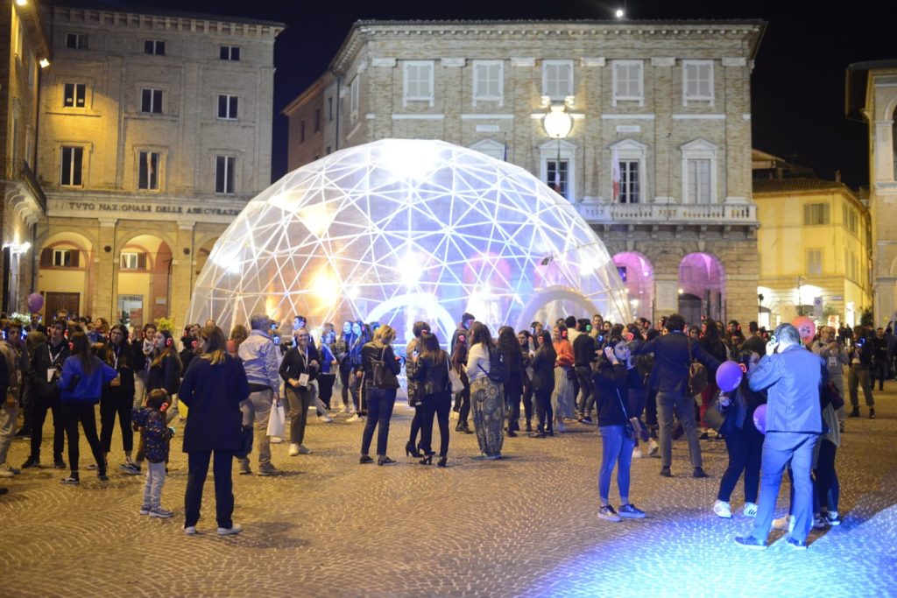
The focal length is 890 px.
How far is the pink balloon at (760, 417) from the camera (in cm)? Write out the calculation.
Endpoints: (762, 404), (761, 434)
Real size ≈ 23.6 cm
Size in pixels = √((762 - 761)² + (434 - 404)²) = 30 px
Distance = focal length · real size / size in pixels = 890 · 23.6 / 30 = 700.1 cm
